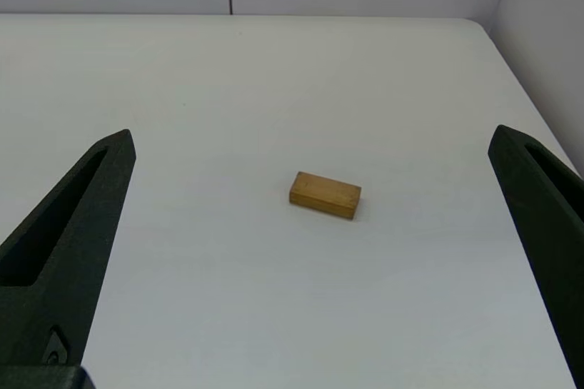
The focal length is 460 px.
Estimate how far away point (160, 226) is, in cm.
37.0
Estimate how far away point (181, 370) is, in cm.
28.3
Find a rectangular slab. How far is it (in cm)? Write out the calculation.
Pixel: (324, 194)
Endpoints: (291, 186), (357, 204)
Apparent size = √((357 - 291)² + (204 - 186)²) = 68 px
True size ≈ 5.5 cm
Distance from the camera = focal length × true size / apparent size = 460 × 5.5 / 68 = 37.2 cm
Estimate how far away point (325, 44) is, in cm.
60.3
